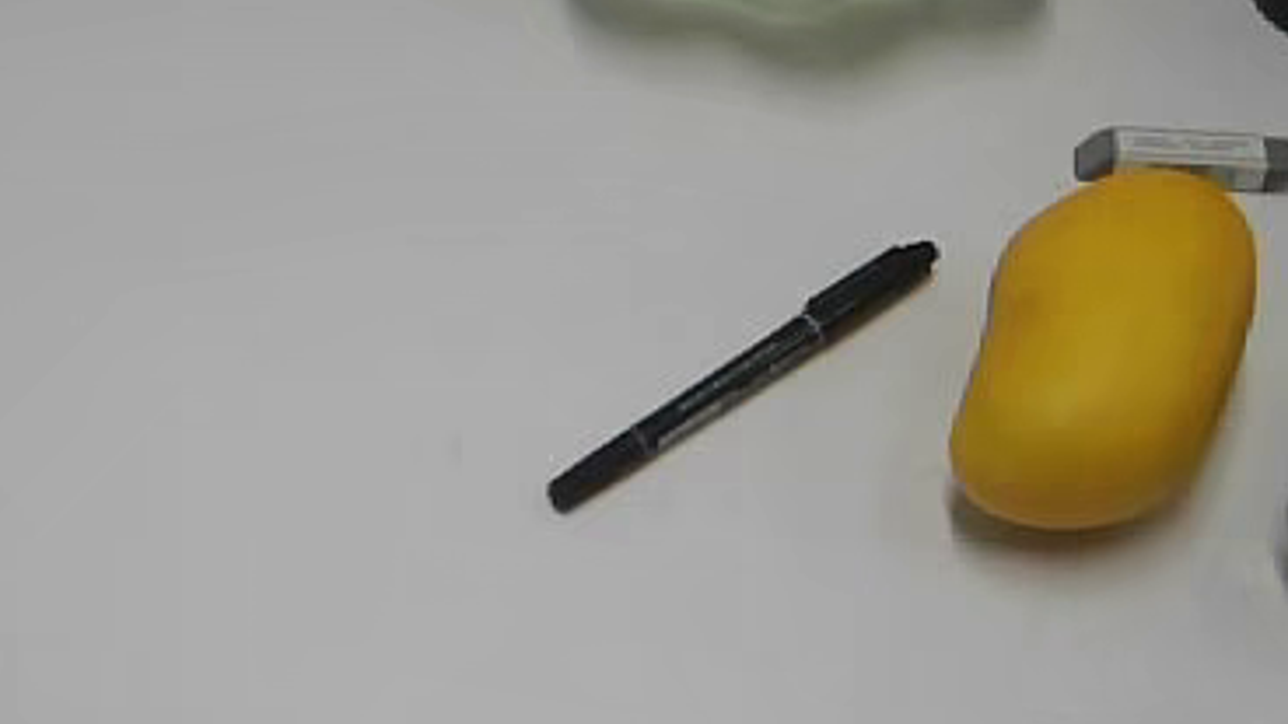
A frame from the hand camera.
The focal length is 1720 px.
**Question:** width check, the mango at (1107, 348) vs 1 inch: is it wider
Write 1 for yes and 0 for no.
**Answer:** 1

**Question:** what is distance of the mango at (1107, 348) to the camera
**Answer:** approx. 414 millimetres

